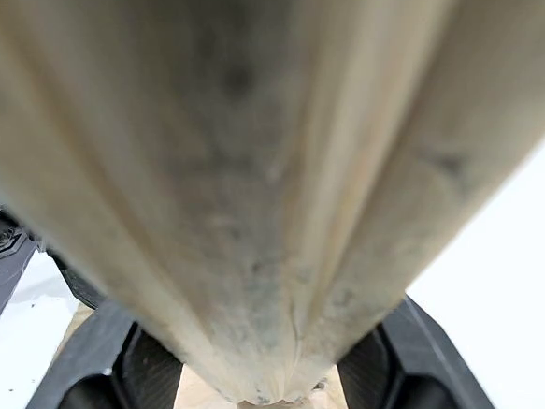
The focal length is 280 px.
the point at x=161, y=366/the point at x=524, y=124 closer to camera ... the point at x=524, y=124
nearest to cam (the point at x=166, y=382|the point at x=246, y=118) ... the point at x=246, y=118
the point at x=378, y=265 camera range ... 52 mm
spatial distance the point at x=166, y=382 to the point at x=172, y=217 ... 49 mm
the point at x=113, y=21 → the point at x=378, y=265 length ... 52 mm
